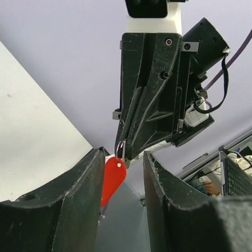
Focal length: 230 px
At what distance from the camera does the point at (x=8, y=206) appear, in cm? 4.0 centimeters
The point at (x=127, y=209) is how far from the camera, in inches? 33.4 inches
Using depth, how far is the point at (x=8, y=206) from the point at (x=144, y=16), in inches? 9.1 inches
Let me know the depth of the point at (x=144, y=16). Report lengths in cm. 22.9 centimeters
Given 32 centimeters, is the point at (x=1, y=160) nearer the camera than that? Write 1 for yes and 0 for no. 0
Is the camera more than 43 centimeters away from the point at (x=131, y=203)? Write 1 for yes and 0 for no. 1
